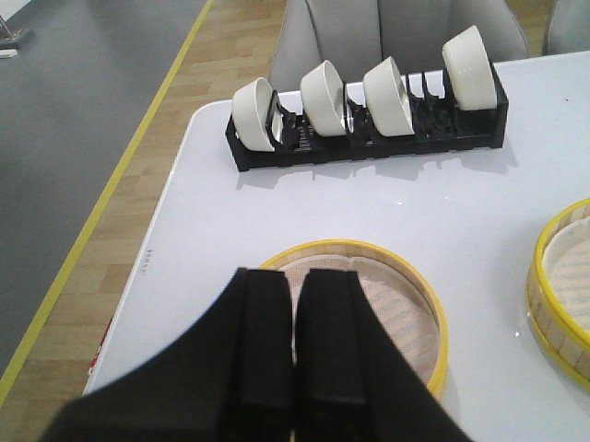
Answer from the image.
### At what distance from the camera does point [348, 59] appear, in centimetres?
Approx. 94.0 centimetres

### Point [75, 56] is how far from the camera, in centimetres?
Approx. 326.7 centimetres

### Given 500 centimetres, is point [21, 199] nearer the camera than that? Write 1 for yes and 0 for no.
1

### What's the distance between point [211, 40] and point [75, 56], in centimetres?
Approx. 105.1 centimetres

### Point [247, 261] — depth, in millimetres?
Approx. 597 millimetres

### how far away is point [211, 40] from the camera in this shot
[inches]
Approx. 118.9 inches

